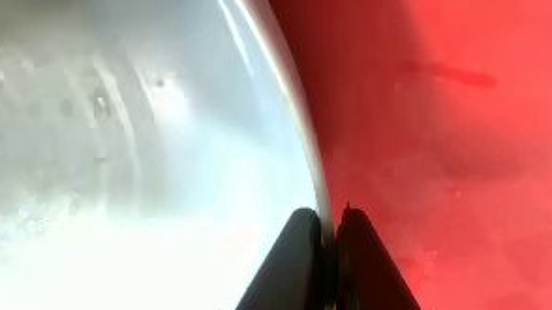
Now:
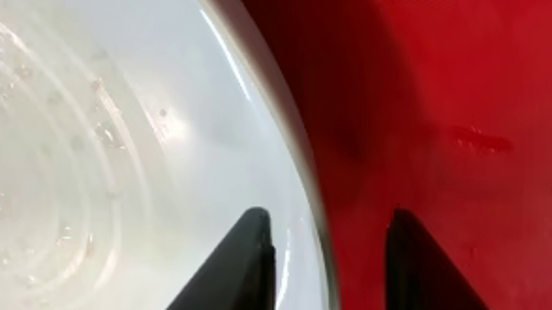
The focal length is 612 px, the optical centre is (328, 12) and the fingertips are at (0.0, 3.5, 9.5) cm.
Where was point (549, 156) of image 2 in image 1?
[537, 93]
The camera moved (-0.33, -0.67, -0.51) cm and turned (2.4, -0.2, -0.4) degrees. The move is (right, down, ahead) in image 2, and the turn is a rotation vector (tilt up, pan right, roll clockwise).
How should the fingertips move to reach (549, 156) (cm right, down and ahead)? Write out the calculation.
In image 1: (537, 93)
Lens distortion: small
Corrected for the turn = (537, 93) rotated by (-2.4, 0.2, 0.4) degrees = (540, 121)
Parallax in y = 121 − 156 = -35 px
Pixels from centre = 121 − 12 = 109 px
Depth = (focal length × move down − pixels from centre × move ahead) ÷ parallax = (612 × (-0.67) − 109 × (-0.51)) ÷ (-35) = (-410.04 − (-55.59)) ÷ (-35) = -354.45 ÷ (-35) = 10.1 cm
Right of the camera = (x − centre x) × depth ÷ focal length = (549 − 328) × 10.1 ÷ 612 = 3.6 cm
Down from the camera = (y − centre y) × depth ÷ focal length = (156 − 12) × 10.1 ÷ 612 = 2.4 cm
From the fingertips = (right, down, depth) − fingertips = (3.6, 2.4, 10.1) − (0.0, 3.5, 9.5) = (3.6, -1.1, 0.6) cm
Would the fingertips close on that exact spot? maybe
